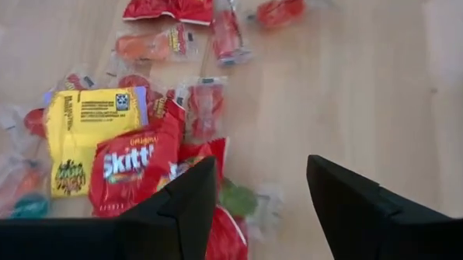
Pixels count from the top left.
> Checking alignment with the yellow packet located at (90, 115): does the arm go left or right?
Left.
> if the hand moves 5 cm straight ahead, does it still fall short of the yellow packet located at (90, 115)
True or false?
true
